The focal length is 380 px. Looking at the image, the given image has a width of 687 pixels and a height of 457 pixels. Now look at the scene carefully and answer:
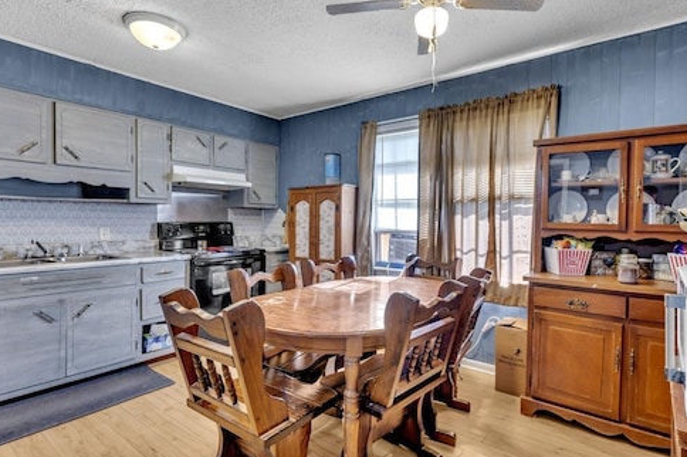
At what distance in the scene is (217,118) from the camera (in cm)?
438

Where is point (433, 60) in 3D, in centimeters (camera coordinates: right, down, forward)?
(73, -135, 299)

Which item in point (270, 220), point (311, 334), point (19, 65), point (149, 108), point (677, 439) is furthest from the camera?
point (270, 220)

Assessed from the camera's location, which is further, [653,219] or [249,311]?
[653,219]

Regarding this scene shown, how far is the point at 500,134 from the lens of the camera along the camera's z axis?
301 centimetres

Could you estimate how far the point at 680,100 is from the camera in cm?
230

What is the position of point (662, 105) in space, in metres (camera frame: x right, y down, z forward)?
(2.12, -0.81, 2.36)

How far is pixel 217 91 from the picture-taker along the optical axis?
4.05 meters

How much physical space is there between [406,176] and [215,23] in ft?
6.85

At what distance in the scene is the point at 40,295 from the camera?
2878 millimetres

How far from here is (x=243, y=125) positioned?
464 centimetres

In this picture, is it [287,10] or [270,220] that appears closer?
[287,10]

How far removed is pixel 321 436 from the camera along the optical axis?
2304 millimetres

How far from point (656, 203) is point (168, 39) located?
327 centimetres

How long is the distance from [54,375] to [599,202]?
402 centimetres

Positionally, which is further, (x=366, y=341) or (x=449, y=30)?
(x=449, y=30)

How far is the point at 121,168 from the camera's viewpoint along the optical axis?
356cm

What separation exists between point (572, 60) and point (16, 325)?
4.36 meters

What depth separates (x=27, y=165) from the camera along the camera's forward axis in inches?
121

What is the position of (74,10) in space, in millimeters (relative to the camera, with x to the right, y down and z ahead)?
(-1672, -1371, 2522)

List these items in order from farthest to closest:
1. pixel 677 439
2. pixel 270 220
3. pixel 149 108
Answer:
pixel 270 220
pixel 149 108
pixel 677 439

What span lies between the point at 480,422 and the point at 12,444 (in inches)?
107

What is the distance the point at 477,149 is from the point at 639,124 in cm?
112
